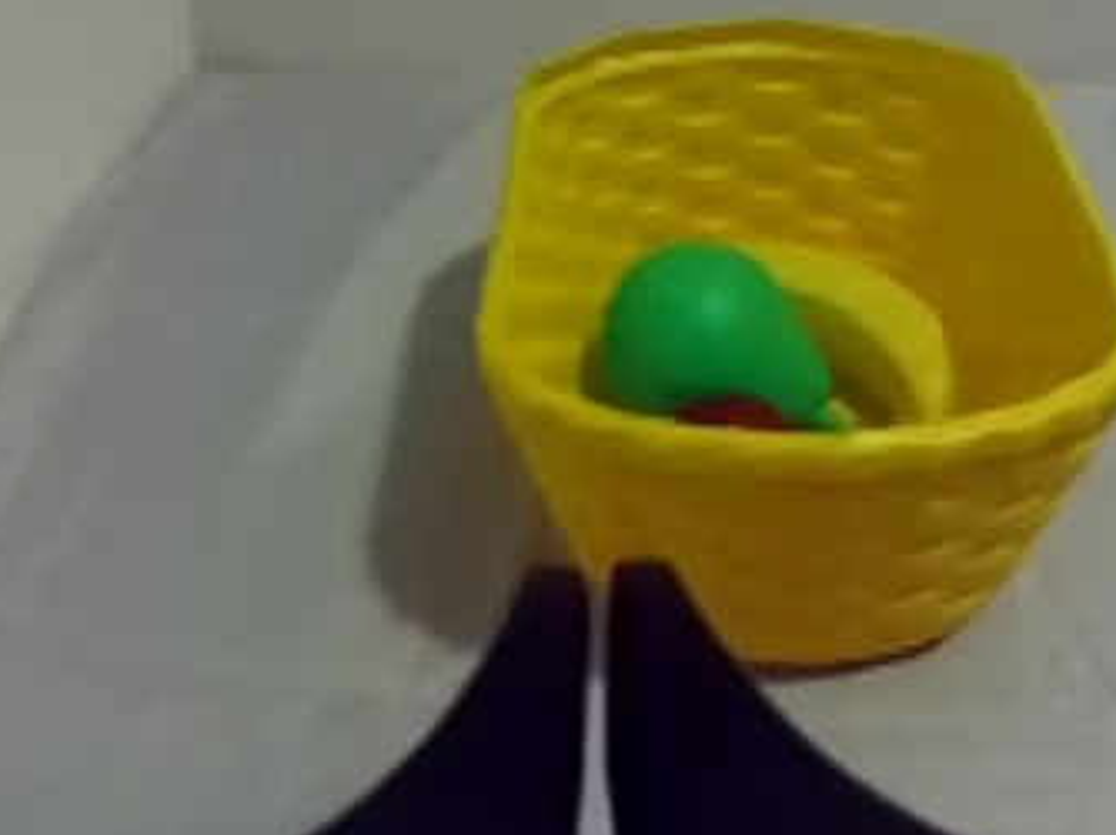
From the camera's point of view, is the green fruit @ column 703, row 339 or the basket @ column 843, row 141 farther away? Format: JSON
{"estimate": "basket"}
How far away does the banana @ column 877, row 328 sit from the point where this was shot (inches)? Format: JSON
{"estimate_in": 18.3}
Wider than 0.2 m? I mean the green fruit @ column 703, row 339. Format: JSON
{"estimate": false}
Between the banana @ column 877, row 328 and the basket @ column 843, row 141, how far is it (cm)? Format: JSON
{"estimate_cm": 8.4}
